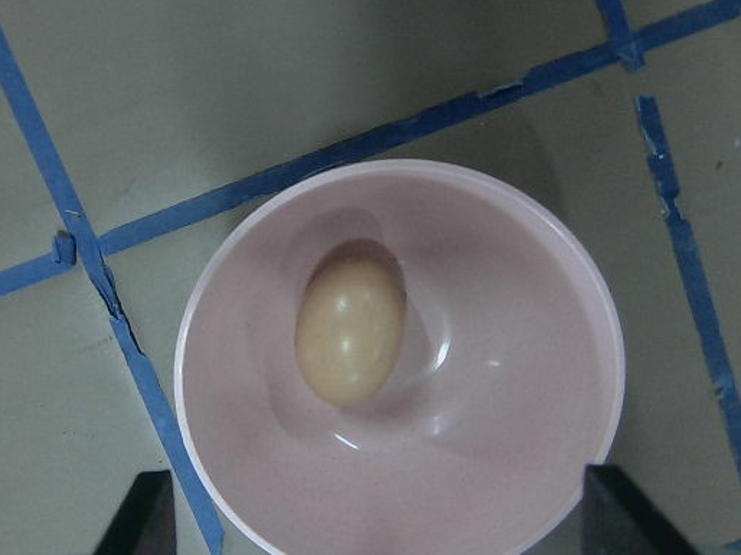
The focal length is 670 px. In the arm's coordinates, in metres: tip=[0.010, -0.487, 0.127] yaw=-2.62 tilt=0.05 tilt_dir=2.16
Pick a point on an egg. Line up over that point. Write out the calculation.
Egg: pixel (351, 314)
Spot straight below the gripper: (352, 357)
Gap right in the picture: about 0.000 m
Gap up in the picture: about 0.015 m
Picture right, in the arm's axes = (cos(yaw), sin(yaw)) = (cos(-2.62), sin(-2.62)) = (-0.867, -0.498)
Picture up, in the arm's axes = (-sin(yaw), cos(yaw)) = (0.498, -0.867)
Move = gap right * picture right + gap up * picture up = 0.000 * (-0.867, -0.498) + 0.015 * (0.498, -0.867) = (0.007, -0.013) m
New position = tip + move = (0.010, -0.487) + (0.007, -0.013) = (0.017, -0.500) m
Distance to move = sqrt(0.007^2 + (-0.013)^2) = 0.015 m
Lined up before moving (within 0.02 m)? 0.015 < 0.02, so yes
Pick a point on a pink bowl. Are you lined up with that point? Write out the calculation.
Pink bowl: pixel (418, 487)
Spot straight below the gripper: (352, 357)
Gap right in the picture: about 0.026 m
Gap up in the picture: about -0.054 m
Picture right, in the arm's axes = (cos(yaw), sin(yaw)) = (cos(-2.62), sin(-2.62)) = (-0.867, -0.498)
Picture up, in the arm's axes = (-sin(yaw), cos(yaw)) = (0.498, -0.867)
Move = gap right * picture right + gap up * picture up = 0.026 * (-0.867, -0.498) + (-0.054) * (0.498, -0.867) = (-0.049, 0.034) m
New position = tip + move = (0.010, -0.487) + (-0.049, 0.034) = (-0.039, -0.453) m
Distance to move = sqrt((-0.049)^2 + 0.034^2) = 0.060 m
Lined up (within 0.02 m)? 0.060 >= 0.02, so no
